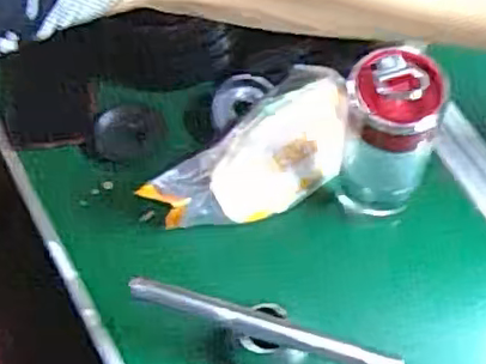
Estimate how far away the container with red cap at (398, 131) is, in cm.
54.8
